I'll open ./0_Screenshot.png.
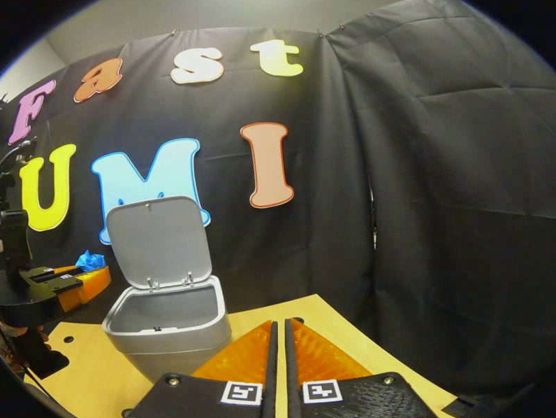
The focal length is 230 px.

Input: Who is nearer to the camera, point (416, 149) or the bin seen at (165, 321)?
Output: I'd say the bin seen at (165, 321).
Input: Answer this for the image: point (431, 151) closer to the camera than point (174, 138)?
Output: yes
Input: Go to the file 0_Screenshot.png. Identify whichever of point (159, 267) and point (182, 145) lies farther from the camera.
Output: It would be point (182, 145).
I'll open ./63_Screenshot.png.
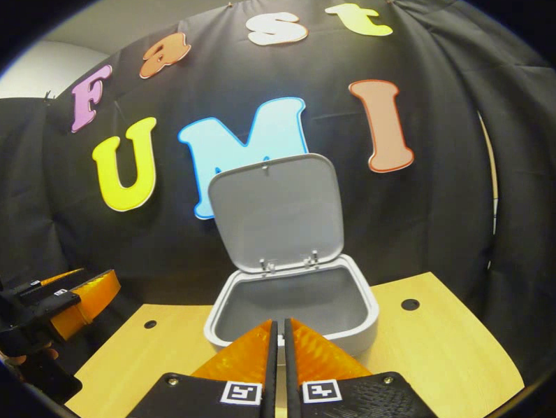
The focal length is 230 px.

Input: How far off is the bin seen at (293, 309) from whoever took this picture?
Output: Estimated at 39.1 centimeters.
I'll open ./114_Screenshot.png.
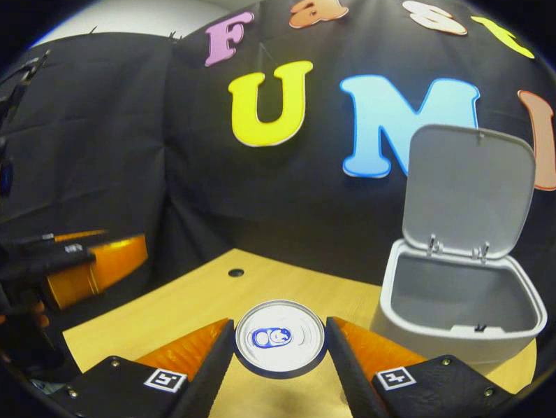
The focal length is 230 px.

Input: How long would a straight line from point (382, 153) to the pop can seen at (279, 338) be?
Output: Roughly 48.0 centimeters in a straight line.
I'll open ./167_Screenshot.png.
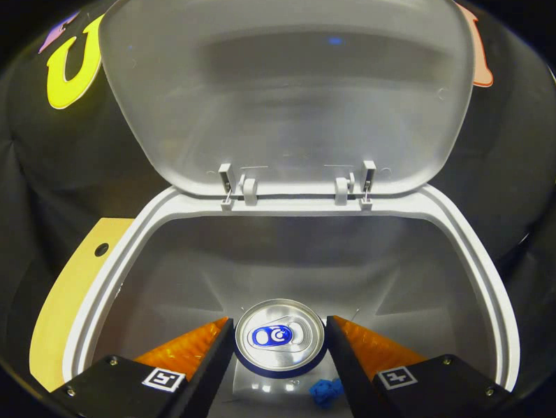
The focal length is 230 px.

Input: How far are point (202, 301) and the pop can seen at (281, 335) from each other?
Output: Around 11.4 centimeters, point to point.
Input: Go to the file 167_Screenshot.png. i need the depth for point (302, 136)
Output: I'd say 11.5 centimeters.
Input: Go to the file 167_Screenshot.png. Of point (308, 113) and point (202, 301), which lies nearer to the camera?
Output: Closer: point (308, 113)
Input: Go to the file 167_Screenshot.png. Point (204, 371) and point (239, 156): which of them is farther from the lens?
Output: Point (239, 156) is further away.
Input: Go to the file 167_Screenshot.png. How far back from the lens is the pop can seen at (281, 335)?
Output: The camera is 11.7 centimeters from the pop can seen at (281, 335).
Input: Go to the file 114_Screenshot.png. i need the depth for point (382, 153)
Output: 46.0 centimeters, roughly.
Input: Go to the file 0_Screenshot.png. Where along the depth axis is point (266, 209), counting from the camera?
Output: 69.8 centimeters, roughly.
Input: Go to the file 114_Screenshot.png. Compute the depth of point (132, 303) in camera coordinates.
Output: Its depth is about 50.3 centimeters.
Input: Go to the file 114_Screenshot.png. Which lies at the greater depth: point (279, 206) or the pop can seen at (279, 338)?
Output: Point (279, 206), I'd say.
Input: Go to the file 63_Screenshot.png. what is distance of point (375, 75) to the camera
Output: Approximately 47.5 centimeters.
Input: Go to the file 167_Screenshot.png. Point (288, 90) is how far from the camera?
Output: Depth: 9.4 centimeters.
